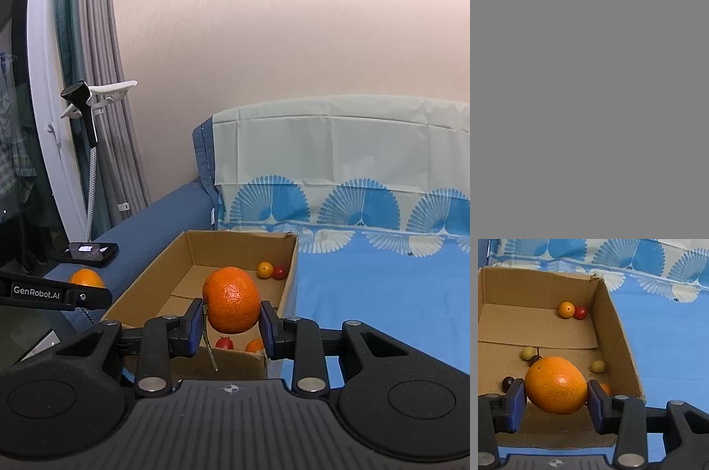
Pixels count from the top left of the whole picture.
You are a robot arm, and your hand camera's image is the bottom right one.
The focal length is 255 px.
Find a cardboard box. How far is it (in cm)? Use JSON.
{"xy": [619, 334], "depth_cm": 45.7}
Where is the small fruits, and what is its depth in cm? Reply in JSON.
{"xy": [565, 309], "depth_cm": 59.7}
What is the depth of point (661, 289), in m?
0.831
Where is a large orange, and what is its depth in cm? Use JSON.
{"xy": [555, 383], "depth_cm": 13.4}
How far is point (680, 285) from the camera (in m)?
0.872
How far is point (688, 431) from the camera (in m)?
0.070
